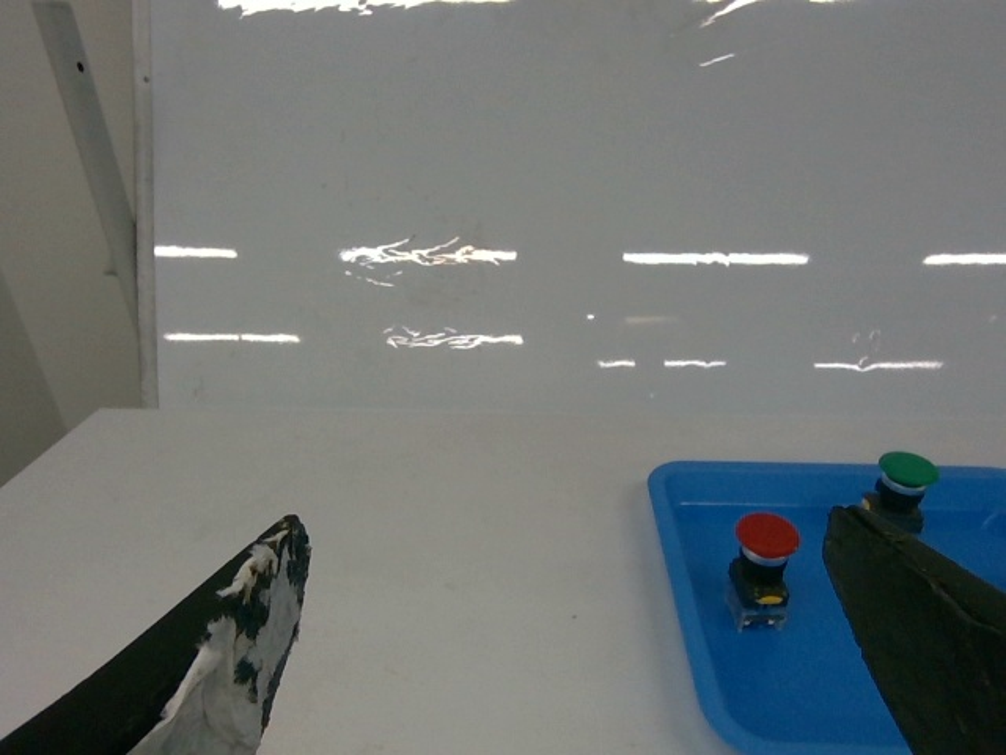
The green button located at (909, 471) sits 45.4 cm from the camera.
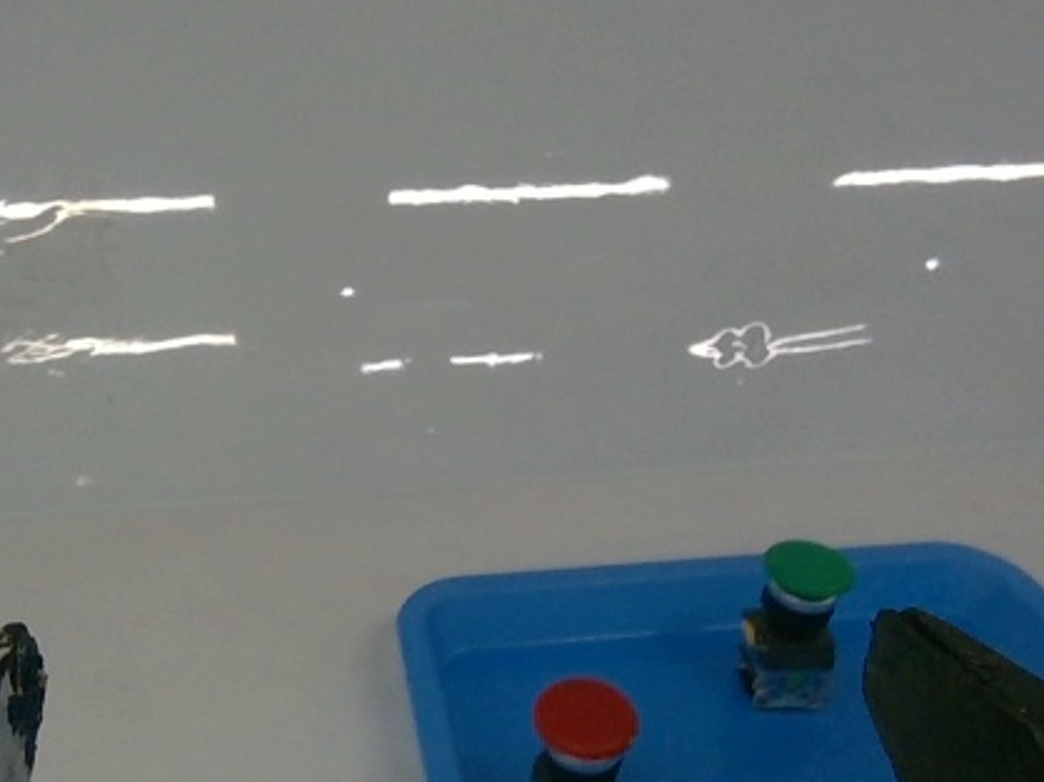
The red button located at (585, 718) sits 37.0 cm from the camera.
